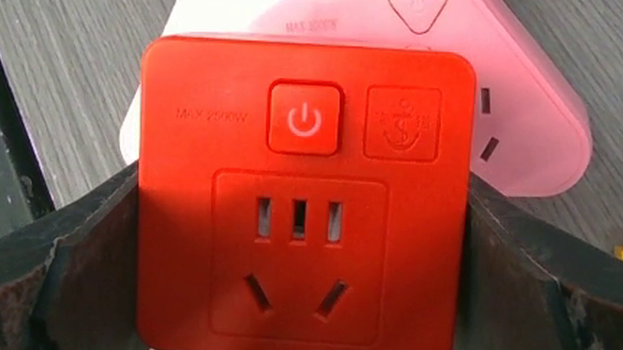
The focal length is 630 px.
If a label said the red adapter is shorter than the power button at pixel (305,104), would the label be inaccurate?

yes

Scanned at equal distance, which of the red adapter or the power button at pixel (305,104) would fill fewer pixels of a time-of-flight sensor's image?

the power button

